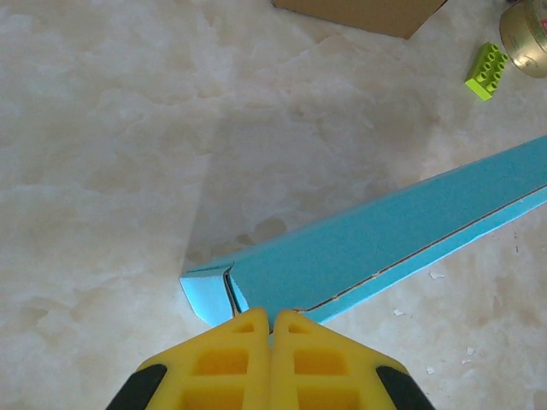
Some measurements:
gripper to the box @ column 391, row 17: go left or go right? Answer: Right.
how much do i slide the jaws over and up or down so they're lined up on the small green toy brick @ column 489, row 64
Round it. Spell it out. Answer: Twenty-four centimetres to the right; five centimetres up.
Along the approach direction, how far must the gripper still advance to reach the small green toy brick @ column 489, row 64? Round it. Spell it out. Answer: Thirty-two centimetres.
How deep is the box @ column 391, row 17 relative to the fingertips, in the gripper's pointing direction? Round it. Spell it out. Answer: Twenty-nine centimetres.
